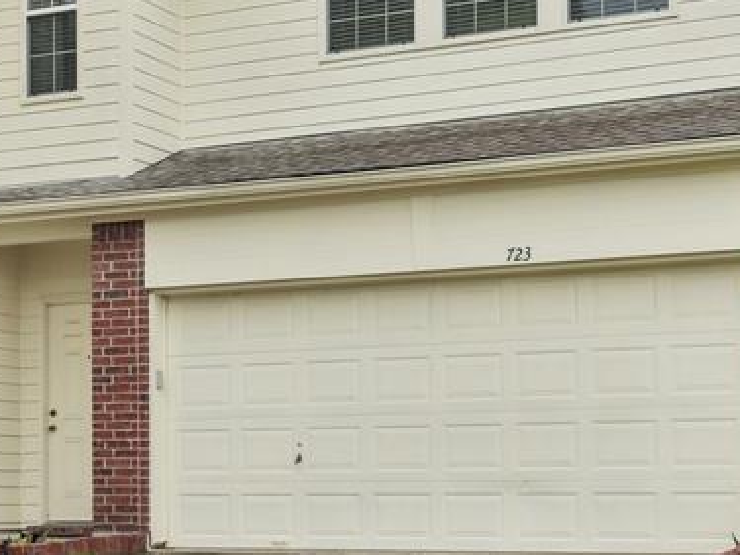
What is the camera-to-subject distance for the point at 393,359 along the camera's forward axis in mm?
15514

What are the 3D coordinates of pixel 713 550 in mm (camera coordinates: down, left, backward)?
(1973, -2480, -14120)

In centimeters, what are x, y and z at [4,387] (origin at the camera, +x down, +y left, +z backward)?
(103, 341, -1760)

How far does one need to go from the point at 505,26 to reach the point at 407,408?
3603 millimetres

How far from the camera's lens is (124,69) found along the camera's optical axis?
670 inches

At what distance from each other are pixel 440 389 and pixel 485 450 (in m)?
0.61

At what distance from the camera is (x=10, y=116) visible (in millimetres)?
17539

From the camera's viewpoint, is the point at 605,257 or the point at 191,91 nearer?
the point at 605,257

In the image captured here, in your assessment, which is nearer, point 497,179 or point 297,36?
point 497,179

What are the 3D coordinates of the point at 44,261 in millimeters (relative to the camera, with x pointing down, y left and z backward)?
(-144, 3062, -17702)

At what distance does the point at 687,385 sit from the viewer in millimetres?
14355

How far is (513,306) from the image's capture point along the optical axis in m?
15.1

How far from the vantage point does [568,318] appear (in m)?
14.9

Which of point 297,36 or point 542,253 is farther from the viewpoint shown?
point 297,36

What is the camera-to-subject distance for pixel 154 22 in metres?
17.5

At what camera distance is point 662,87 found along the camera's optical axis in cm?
1599

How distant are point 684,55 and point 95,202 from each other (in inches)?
201

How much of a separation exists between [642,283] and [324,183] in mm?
2659

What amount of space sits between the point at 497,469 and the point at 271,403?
2.06 metres

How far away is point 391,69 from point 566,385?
12.3 feet

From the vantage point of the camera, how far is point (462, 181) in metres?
15.0
